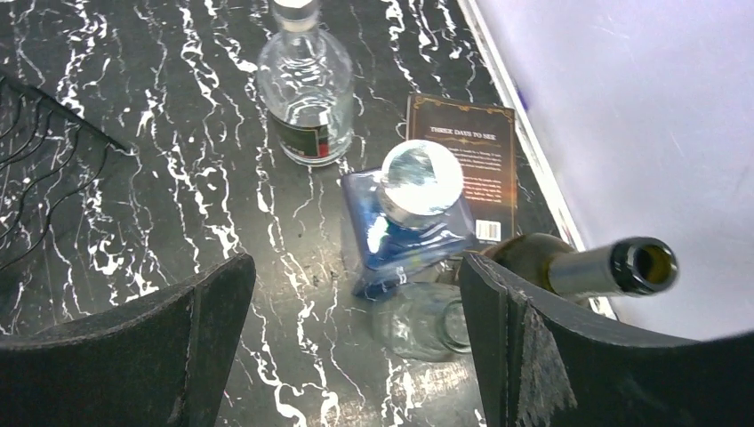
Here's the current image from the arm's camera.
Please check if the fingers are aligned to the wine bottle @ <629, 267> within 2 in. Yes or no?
no
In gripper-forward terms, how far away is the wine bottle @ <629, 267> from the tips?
13 mm
